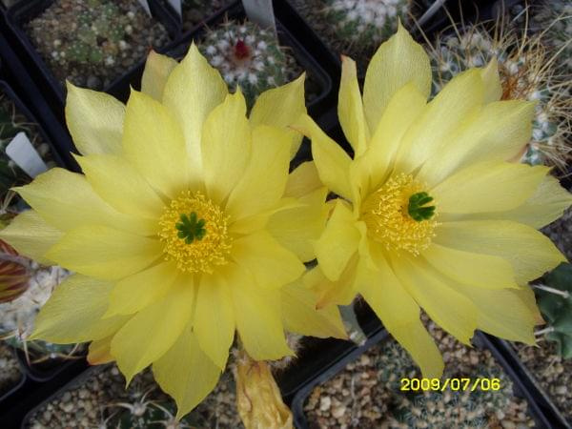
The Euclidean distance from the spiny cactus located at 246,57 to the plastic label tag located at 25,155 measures 3.1 inches.
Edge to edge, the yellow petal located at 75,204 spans 0.6 inches.
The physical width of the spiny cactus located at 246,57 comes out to 1.2 inches.
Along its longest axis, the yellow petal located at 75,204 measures 1.5 inches.
